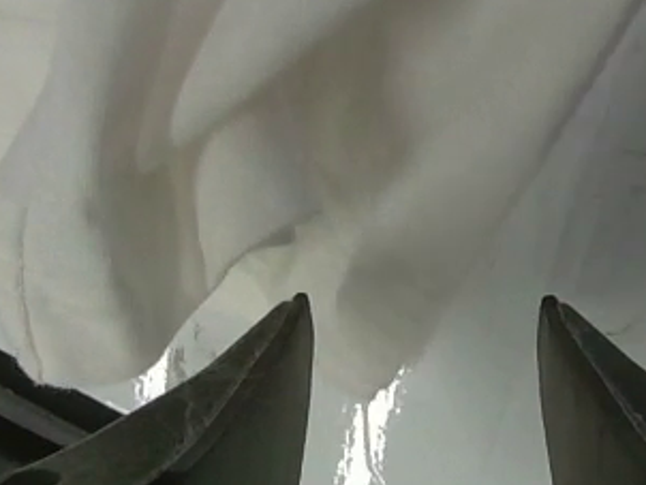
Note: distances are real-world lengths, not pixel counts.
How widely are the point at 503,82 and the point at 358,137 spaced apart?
31mm

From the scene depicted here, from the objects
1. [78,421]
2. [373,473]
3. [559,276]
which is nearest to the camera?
[559,276]

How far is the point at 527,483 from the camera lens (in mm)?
174

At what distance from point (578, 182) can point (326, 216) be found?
0.172 ft

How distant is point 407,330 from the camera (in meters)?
0.173

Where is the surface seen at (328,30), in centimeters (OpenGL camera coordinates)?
(0.1, 3.8, -15.1)

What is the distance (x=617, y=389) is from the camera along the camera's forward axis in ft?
0.317

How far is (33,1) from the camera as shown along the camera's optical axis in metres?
0.188

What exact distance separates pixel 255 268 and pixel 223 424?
94 mm

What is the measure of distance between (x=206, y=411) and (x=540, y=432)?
92 millimetres

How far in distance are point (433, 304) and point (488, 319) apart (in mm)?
12

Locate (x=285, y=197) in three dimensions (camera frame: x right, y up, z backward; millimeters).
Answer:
(-7, 9, -165)

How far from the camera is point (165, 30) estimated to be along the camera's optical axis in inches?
6.26

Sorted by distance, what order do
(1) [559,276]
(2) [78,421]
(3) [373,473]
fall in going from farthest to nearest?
(2) [78,421]
(3) [373,473]
(1) [559,276]

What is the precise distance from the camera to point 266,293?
18.8cm

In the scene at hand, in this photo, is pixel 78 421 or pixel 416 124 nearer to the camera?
pixel 416 124

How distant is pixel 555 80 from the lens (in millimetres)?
138

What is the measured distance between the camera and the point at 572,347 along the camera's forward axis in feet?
0.376

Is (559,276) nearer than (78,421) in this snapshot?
Yes

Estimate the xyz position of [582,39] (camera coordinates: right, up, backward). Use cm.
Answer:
(4.3, 3.4, -13.4)

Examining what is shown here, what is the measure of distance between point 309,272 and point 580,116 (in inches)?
2.69

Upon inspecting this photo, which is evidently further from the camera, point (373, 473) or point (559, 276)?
point (373, 473)

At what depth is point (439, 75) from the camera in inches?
5.85
